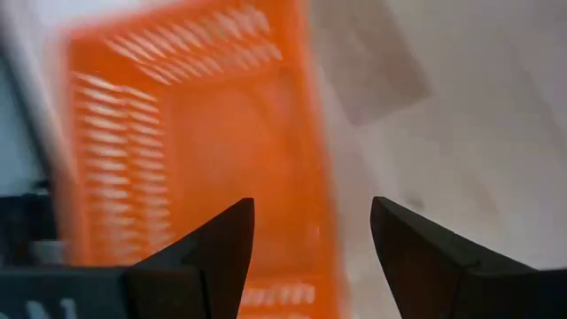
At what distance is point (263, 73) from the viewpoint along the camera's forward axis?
0.183 metres

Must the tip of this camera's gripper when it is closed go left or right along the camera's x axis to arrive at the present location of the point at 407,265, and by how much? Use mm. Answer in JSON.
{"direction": "right", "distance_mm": 24}

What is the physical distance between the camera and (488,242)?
16.0 centimetres

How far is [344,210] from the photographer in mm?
175

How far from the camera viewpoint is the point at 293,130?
180mm

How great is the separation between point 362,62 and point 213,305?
0.157 m

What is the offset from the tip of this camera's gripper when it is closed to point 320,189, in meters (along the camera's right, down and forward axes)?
(0.012, -0.001, 0.067)

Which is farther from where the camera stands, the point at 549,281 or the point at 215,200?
the point at 215,200

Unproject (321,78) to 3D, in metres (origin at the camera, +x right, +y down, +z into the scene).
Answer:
(0.023, -0.051, 0.178)

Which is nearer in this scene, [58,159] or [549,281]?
[549,281]

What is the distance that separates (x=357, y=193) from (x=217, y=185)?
0.293ft

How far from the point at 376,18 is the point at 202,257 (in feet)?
0.560

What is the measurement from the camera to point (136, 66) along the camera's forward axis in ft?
0.565

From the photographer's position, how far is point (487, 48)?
0.161 meters

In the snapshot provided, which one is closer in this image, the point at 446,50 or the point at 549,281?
the point at 549,281

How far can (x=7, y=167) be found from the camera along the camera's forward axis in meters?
0.212

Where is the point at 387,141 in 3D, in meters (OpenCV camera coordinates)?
(0.062, -0.011, 0.171)

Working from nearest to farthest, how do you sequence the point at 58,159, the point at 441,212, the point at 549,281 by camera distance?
1. the point at 549,281
2. the point at 441,212
3. the point at 58,159

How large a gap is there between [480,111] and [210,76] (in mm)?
165

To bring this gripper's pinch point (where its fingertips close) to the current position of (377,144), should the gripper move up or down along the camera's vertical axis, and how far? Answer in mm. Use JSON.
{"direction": "up", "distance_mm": 28}

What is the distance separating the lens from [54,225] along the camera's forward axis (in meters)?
0.200

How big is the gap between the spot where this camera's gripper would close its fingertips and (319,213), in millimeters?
69

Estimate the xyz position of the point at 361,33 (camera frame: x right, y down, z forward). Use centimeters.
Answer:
(4.8, -7.7, 17.4)

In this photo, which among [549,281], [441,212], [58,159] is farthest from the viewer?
[58,159]

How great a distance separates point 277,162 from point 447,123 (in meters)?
0.103

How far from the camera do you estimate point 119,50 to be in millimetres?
159

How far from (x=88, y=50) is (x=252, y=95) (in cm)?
9.2
